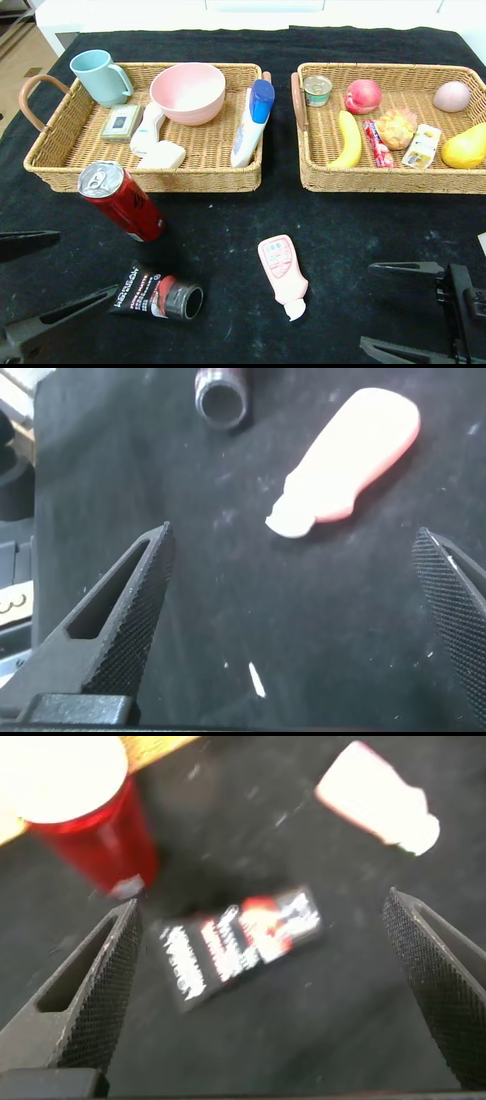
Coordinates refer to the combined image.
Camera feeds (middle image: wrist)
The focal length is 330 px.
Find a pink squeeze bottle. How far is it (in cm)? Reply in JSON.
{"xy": [356, 454], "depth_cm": 21.6}
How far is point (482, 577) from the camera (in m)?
0.096
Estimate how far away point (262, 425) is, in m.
0.301
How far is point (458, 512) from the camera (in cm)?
19.4
